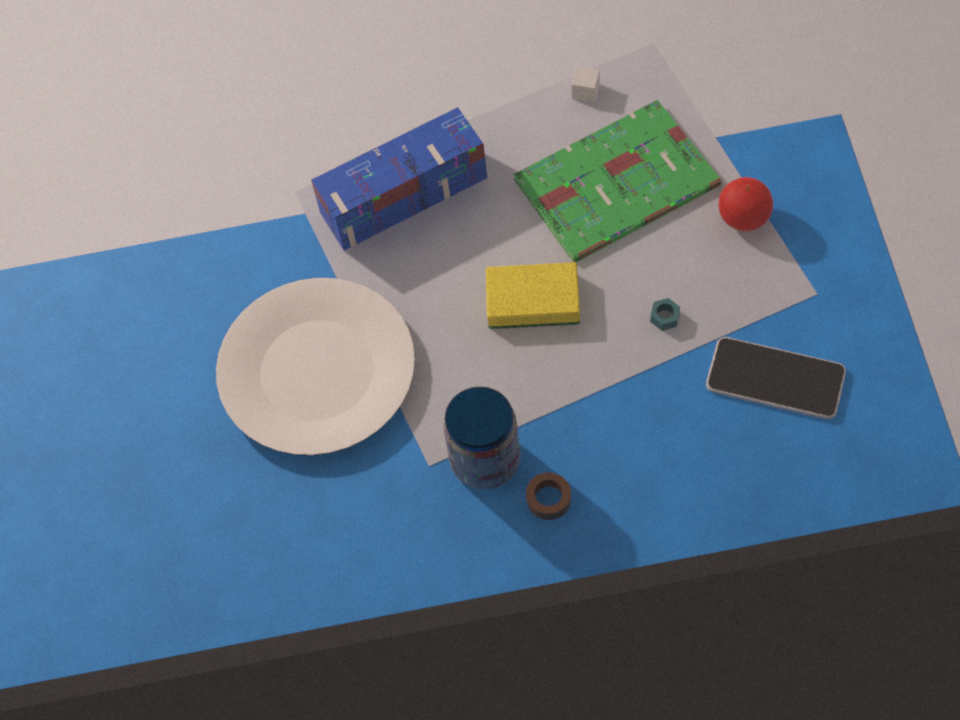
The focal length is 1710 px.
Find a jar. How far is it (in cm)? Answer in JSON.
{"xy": [482, 437], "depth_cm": 184.9}
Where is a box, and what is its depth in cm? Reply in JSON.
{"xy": [400, 178], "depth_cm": 205.9}
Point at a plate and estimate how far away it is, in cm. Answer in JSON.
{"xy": [315, 366], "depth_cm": 202.7}
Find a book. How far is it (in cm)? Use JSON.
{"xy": [616, 180], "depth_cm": 211.4}
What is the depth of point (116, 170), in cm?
333.0
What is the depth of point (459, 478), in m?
1.938
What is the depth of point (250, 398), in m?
2.006
